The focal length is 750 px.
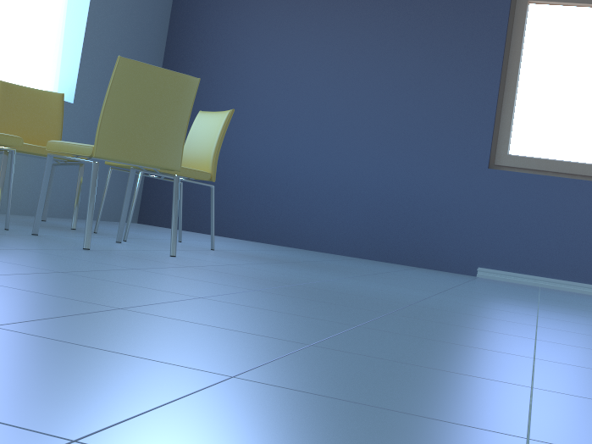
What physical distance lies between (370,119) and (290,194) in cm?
77

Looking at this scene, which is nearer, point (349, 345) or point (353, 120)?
point (349, 345)

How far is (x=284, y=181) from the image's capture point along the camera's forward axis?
530cm

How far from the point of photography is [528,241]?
15.6ft

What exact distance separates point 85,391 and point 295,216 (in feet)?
14.5

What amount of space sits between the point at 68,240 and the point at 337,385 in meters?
2.22

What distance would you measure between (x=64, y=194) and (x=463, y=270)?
258cm

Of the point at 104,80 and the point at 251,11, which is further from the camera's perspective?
the point at 251,11

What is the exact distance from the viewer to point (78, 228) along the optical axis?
3.97 meters

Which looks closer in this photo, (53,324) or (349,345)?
(53,324)

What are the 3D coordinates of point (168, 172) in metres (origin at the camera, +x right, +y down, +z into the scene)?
(-0.59, -0.23, 3.52)

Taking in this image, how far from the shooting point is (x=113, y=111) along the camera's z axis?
275 cm

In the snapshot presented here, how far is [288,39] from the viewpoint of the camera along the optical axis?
17.5 ft

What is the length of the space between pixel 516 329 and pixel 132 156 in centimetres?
152

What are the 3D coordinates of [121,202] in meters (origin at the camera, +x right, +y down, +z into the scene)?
(-1.23, -0.14, 5.41)

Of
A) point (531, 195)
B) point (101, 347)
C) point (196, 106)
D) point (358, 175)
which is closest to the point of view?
point (101, 347)

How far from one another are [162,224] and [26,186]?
4.27 feet

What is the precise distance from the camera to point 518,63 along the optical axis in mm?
4856

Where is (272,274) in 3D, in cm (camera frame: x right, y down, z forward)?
(-9, 19, 280)

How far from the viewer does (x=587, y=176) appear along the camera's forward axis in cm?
471

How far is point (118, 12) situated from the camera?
501 cm

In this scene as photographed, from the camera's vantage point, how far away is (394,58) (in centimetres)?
508

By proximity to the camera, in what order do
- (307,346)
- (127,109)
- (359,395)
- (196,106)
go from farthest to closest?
(196,106) > (127,109) > (307,346) > (359,395)
